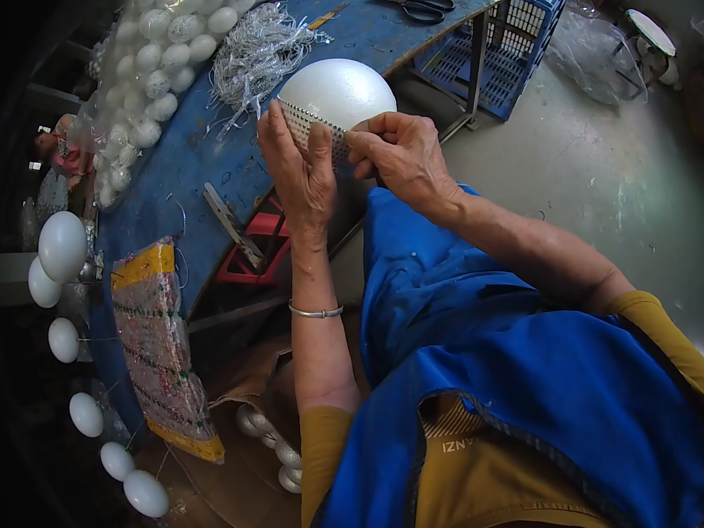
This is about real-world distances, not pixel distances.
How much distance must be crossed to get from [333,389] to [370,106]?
31.0 cm

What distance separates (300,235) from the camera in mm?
267

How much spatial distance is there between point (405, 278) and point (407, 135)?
29.8 centimetres

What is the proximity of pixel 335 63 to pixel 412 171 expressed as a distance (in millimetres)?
158

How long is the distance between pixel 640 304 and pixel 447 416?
0.651 ft

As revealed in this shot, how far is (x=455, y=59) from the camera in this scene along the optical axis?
914 mm

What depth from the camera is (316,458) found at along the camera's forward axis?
0.214 meters

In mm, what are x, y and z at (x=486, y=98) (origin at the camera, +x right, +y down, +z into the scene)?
(546, -717, 891)

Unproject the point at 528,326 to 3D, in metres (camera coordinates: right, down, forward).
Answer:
(0.146, 0.054, 0.188)

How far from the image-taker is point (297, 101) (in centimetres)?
22.9

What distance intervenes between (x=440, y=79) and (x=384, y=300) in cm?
104.9

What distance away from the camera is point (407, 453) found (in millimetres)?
166

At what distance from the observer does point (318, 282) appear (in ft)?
0.919

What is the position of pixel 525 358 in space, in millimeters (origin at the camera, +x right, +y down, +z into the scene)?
(127, 72, 163)

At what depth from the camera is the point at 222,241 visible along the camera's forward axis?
1.525 ft

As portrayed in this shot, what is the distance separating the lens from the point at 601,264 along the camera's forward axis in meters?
0.190

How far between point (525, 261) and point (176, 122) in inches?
32.37

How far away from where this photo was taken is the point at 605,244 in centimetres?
75.9
